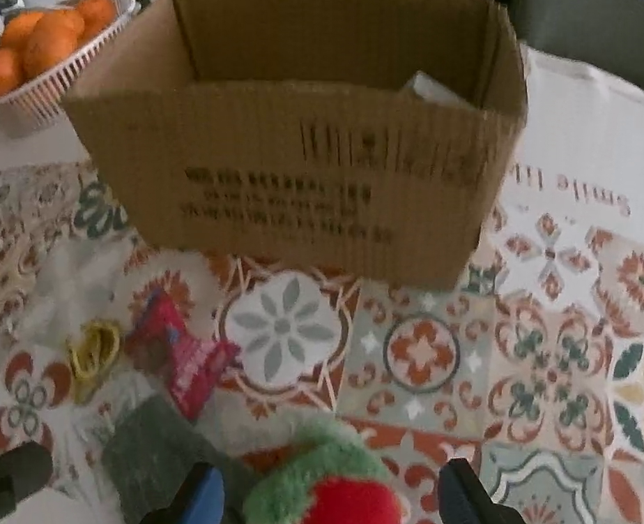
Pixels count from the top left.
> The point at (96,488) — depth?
22.8 cm or so.
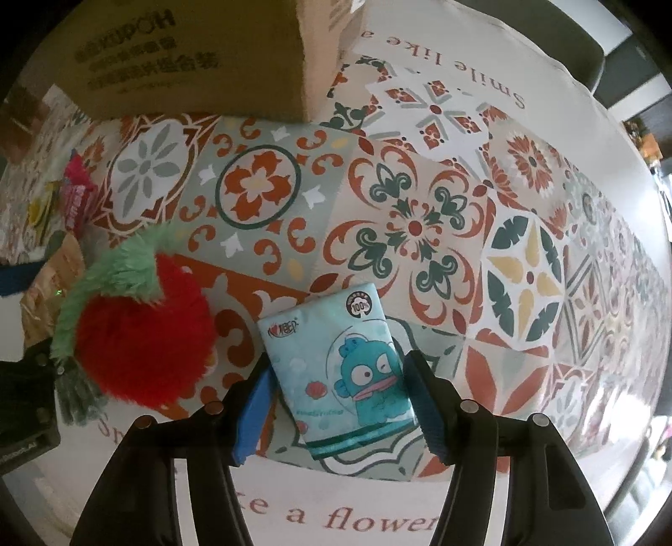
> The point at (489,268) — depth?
13.9 cm or so.
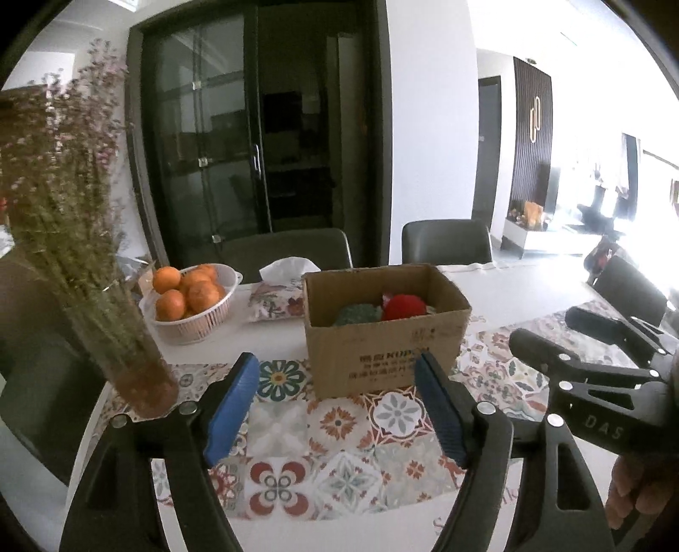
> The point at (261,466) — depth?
29.4 cm or so.
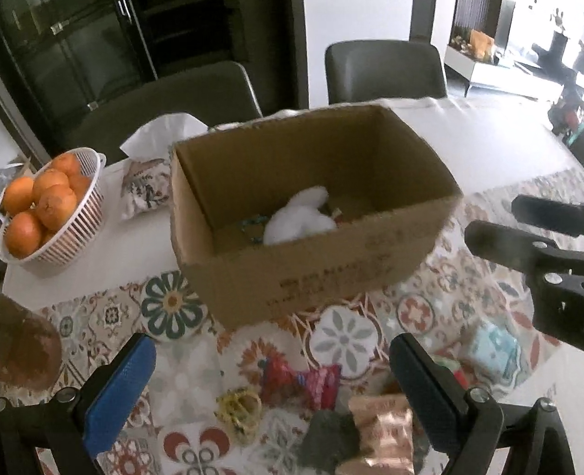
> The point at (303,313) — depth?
31.3 cm or so.
